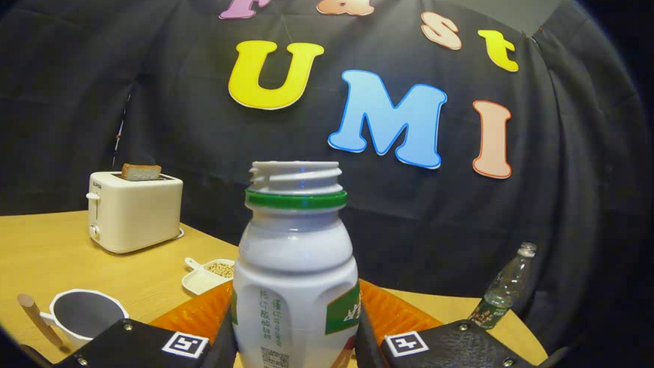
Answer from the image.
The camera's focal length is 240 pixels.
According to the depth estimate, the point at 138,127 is 76.1cm from the camera.
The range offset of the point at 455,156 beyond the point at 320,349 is 57.2cm.
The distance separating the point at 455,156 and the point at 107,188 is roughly 86.5cm.
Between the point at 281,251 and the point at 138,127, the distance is 105.6cm.
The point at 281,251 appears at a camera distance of 8.0cm.
